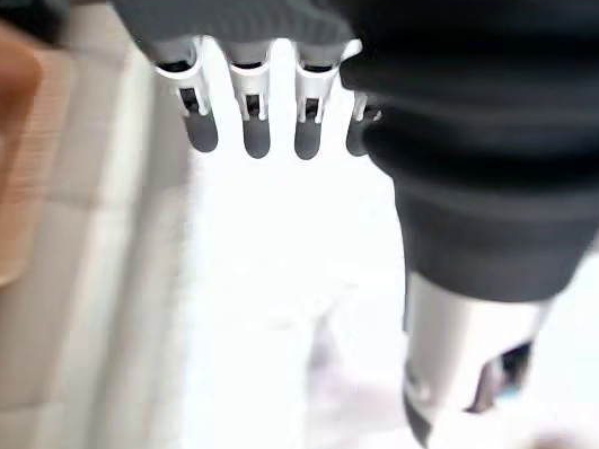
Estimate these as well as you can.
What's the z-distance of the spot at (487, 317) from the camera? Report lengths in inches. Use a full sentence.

The camera is separated from the spot at (487, 317) by 3.3in.

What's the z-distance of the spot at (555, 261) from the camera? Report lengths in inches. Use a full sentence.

The camera is separated from the spot at (555, 261) by 3.2in.

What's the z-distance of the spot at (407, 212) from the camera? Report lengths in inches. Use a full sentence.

The camera is separated from the spot at (407, 212) by 3.2in.

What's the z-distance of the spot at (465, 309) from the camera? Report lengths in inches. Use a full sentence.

The camera is separated from the spot at (465, 309) by 3.3in.

